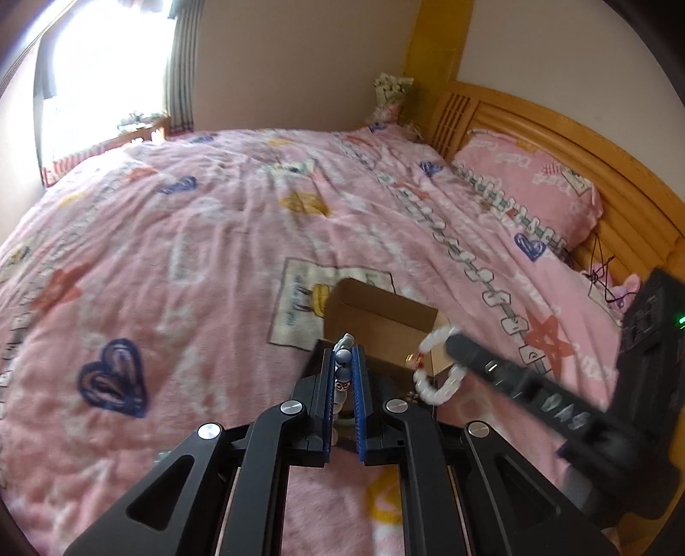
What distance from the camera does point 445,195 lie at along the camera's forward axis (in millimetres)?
774

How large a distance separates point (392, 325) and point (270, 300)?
0.177m

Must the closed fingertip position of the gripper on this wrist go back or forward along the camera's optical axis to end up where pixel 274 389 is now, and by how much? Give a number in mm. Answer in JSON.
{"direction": "forward", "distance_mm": 141}

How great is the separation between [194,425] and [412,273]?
41.4 cm

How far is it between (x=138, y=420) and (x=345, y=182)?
0.721 m

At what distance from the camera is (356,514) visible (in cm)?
19.4

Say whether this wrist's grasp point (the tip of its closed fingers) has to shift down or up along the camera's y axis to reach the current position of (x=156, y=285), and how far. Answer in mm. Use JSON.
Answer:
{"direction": "up", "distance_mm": 49}

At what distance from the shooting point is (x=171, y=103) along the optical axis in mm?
1429

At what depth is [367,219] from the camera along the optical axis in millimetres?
566

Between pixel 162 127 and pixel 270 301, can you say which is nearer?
pixel 270 301

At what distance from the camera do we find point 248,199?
56.3 centimetres

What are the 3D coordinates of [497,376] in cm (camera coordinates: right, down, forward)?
(8.1, 4.2, 11.4)

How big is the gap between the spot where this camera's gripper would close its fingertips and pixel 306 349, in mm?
195

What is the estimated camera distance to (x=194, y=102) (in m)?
1.235

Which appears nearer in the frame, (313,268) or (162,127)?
(313,268)

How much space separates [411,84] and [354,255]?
5.350ft

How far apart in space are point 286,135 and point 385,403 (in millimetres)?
1242

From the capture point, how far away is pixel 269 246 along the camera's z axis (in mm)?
451

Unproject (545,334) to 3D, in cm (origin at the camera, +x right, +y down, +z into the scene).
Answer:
(40.9, 8.0, 40.5)

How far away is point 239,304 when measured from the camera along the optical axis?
0.341 meters

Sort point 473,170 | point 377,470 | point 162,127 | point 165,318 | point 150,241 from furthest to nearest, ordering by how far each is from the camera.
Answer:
1. point 162,127
2. point 473,170
3. point 150,241
4. point 165,318
5. point 377,470

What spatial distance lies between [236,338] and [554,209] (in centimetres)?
94.5

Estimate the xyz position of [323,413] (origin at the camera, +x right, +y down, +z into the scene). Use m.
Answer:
(-0.006, 0.038, 0.079)

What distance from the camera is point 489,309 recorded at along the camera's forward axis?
0.426 metres

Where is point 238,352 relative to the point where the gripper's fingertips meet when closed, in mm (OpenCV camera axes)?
(-121, 34, 162)

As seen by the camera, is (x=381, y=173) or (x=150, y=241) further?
(x=381, y=173)

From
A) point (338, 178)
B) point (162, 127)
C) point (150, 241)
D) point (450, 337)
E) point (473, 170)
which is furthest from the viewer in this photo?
point (162, 127)
